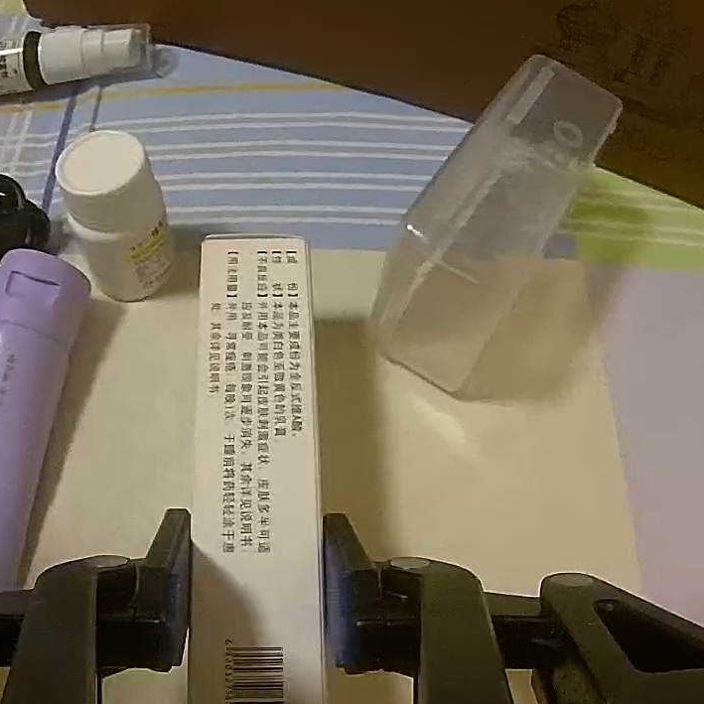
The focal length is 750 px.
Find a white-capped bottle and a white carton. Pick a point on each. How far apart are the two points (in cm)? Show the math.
White-capped bottle: pixel (110, 193), depth: about 18.1 cm
White carton: pixel (254, 654), depth: about 11.8 cm
Gap across the image: about 9.8 cm
Depth gap = 18.1 - 11.8 = 6.3 cm
Total distance = sqrt(gap across the image^2 + depth gap^2) = sqrt(9.8^2 + 6.3^2) = 11.7 cm
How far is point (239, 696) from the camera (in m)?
0.114
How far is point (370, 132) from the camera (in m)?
0.245
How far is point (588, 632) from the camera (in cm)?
7.5
